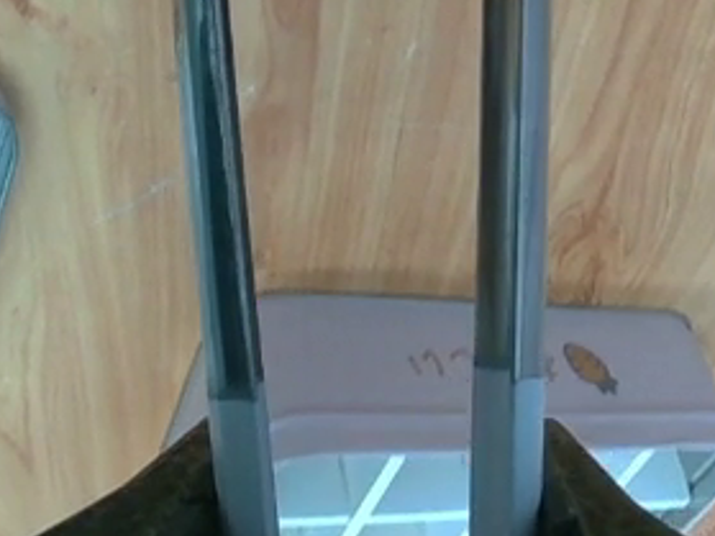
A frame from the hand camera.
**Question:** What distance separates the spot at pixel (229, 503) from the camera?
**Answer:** 11.2 cm

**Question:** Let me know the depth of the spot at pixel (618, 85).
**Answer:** 29.9 cm

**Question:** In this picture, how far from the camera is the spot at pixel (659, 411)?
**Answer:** 35.3 cm

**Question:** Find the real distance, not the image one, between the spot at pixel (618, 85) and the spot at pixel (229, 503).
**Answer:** 21.9 cm

